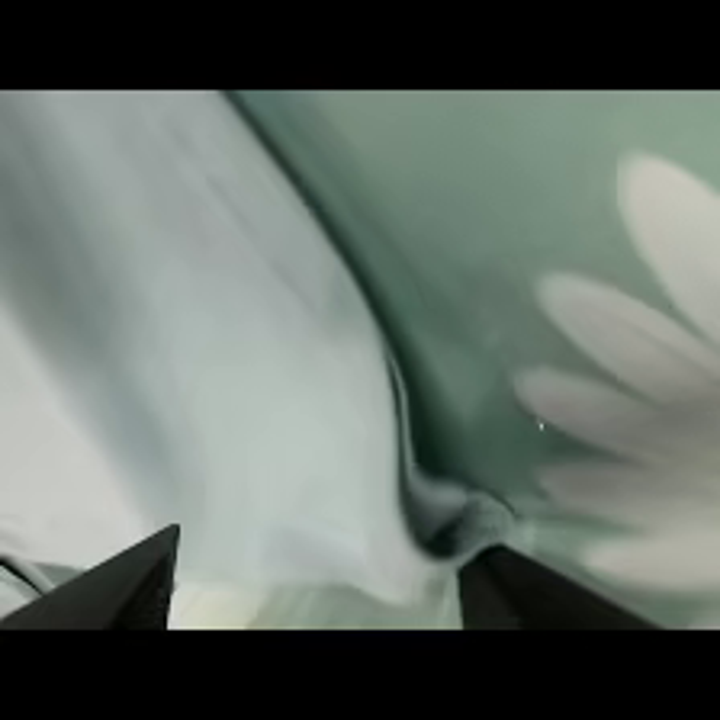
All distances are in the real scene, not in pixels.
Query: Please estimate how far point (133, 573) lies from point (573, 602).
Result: 90 mm
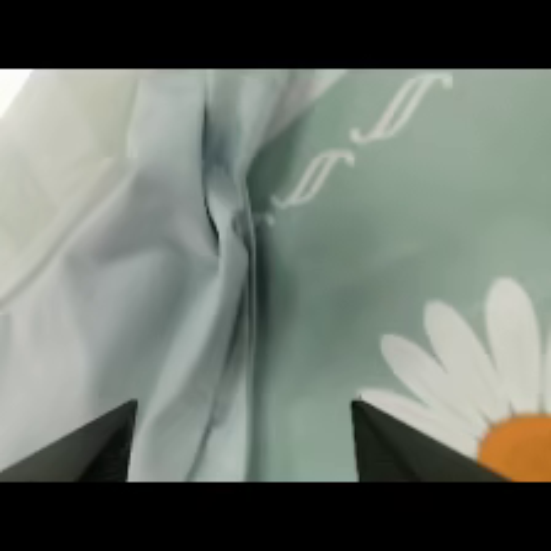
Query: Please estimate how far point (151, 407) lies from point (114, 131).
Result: 125 mm
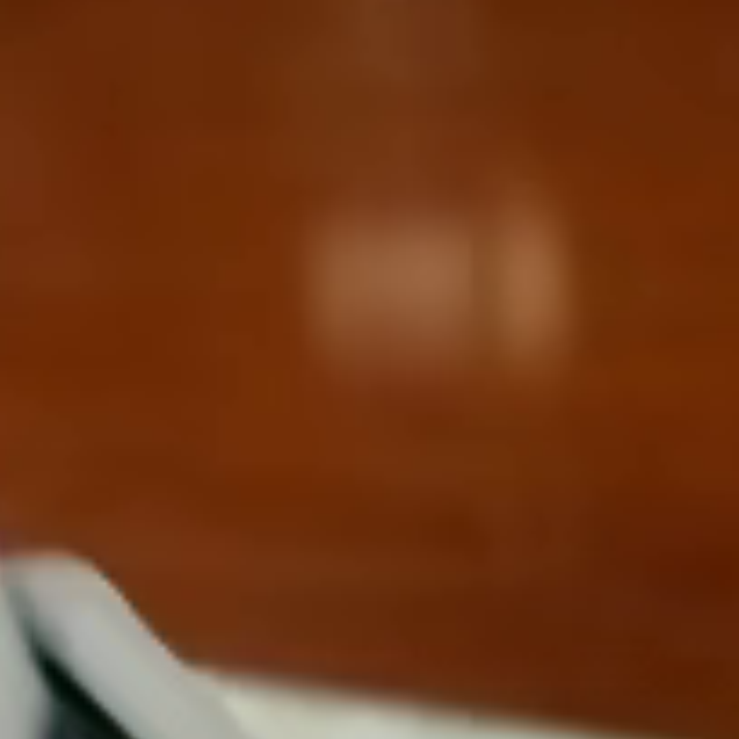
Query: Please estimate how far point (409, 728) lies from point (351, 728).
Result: 27 mm
